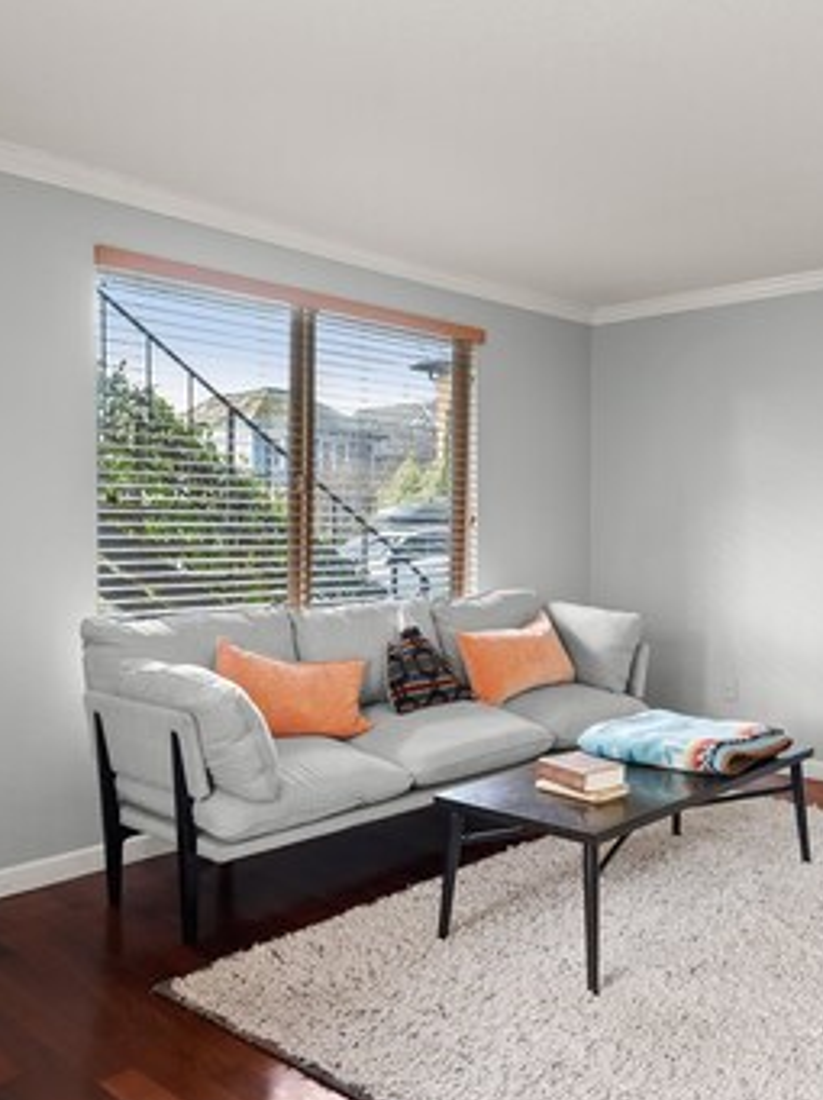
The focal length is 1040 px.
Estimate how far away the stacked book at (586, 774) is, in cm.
301.4
